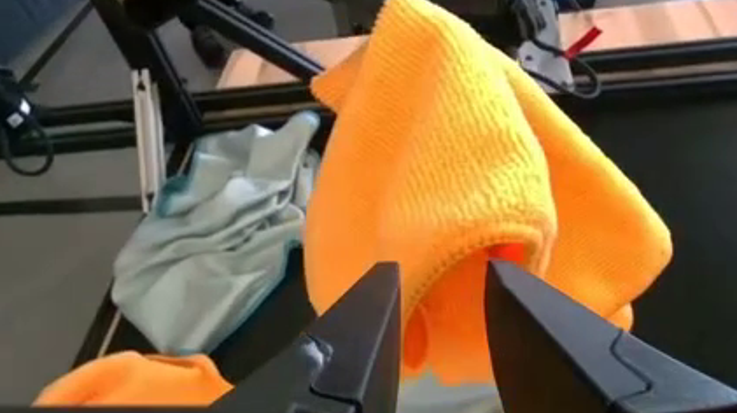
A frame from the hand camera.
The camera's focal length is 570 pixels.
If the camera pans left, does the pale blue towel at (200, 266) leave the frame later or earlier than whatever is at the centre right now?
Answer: later
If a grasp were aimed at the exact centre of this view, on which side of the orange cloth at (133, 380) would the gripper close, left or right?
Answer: right
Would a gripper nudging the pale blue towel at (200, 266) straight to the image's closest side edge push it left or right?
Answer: left
